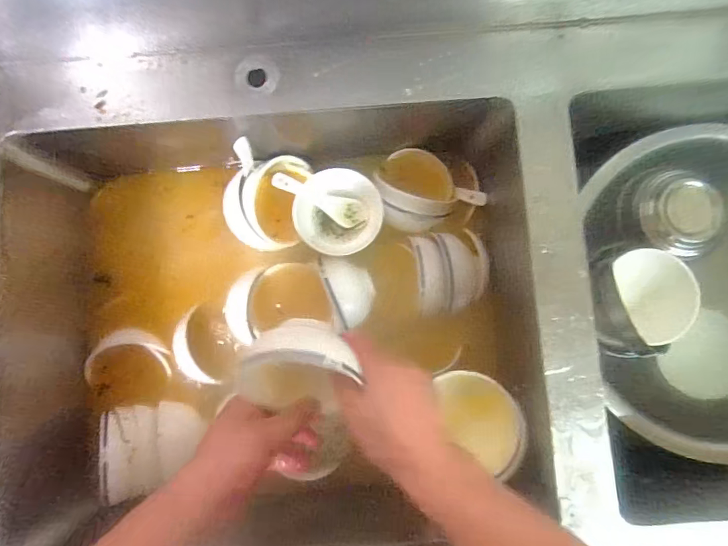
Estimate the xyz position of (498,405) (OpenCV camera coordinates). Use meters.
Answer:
(0.139, 0.137, 0.484)

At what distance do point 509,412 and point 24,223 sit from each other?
0.542 m

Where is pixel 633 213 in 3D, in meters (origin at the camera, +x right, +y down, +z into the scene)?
(0.328, -0.073, 0.576)

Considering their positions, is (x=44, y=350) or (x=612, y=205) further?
(x=612, y=205)

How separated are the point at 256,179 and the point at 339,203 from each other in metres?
0.113

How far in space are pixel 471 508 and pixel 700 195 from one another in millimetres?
471

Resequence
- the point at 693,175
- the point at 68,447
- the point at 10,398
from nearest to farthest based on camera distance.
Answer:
the point at 10,398, the point at 68,447, the point at 693,175

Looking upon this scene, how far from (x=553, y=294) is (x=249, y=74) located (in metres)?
0.364

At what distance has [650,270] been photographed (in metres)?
0.556

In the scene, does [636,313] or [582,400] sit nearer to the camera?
[582,400]

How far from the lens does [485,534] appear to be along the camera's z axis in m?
0.334

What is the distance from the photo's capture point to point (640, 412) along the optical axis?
55.9 cm

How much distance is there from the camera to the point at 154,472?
530 millimetres

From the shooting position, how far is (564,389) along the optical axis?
1.419 ft

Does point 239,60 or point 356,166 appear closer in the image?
point 239,60

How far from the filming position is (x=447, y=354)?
568 millimetres

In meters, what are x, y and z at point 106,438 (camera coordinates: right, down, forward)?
(-0.294, 0.189, 0.516)

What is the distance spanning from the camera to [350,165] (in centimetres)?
60.7

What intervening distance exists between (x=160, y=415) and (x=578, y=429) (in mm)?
463

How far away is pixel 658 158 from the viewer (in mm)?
570

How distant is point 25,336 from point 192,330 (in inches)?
6.75

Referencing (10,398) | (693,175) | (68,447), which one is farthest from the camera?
(693,175)

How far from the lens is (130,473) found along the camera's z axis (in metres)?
0.519
